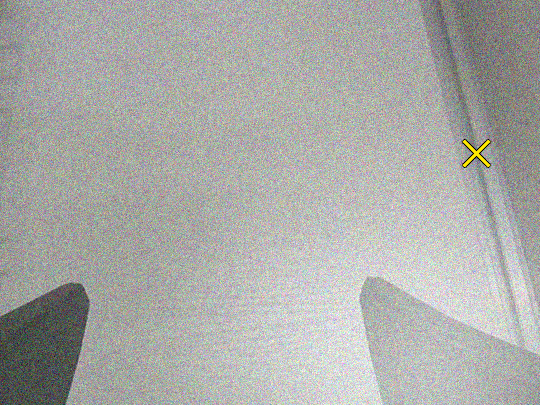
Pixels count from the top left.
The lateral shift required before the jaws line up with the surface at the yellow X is 189 millimeters to the right.
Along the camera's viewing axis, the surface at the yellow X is 369 millimeters out.
